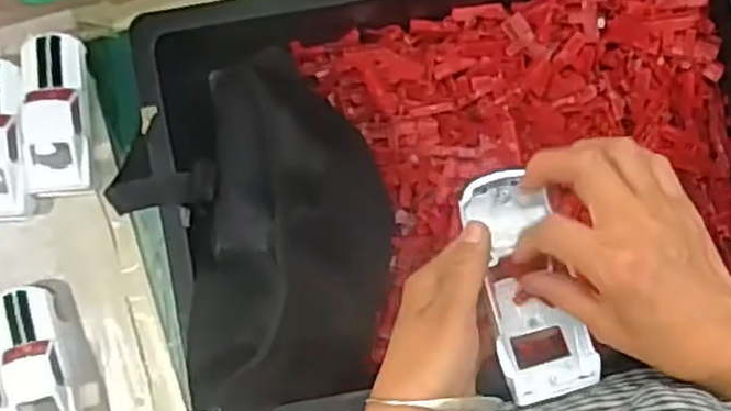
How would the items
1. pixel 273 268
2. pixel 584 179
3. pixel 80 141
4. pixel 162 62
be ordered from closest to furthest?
pixel 584 179
pixel 273 268
pixel 162 62
pixel 80 141

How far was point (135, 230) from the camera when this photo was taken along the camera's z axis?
72.6 centimetres

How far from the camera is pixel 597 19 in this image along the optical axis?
59.3 cm

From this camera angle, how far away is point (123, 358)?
0.72 m

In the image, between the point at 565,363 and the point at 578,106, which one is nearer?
the point at 565,363

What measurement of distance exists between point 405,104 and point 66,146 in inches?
11.26

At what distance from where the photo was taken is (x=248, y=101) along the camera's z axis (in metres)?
0.62

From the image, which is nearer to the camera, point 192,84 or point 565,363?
point 565,363

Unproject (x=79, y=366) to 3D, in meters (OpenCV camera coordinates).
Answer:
(-0.237, 0.140, 0.718)

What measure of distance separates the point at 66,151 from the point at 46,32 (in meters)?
0.10

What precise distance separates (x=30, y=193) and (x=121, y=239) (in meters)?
0.08

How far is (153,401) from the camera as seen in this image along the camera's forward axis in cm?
71.8

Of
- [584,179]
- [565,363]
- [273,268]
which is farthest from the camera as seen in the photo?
[273,268]

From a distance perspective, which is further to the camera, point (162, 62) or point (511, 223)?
point (162, 62)

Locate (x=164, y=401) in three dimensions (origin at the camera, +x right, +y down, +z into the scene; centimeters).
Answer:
(-17.1, 17.4, 72.0)

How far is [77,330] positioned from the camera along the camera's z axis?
28.55 inches

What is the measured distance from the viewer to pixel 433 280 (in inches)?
16.49

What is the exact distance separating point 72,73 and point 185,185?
0.17 meters

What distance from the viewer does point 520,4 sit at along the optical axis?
0.61 metres

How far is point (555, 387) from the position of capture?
430 mm

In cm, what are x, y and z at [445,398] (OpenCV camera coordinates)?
(4.0, 9.5, 38.0)

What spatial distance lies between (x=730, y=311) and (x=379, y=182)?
34.2cm

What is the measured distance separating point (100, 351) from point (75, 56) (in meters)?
0.25
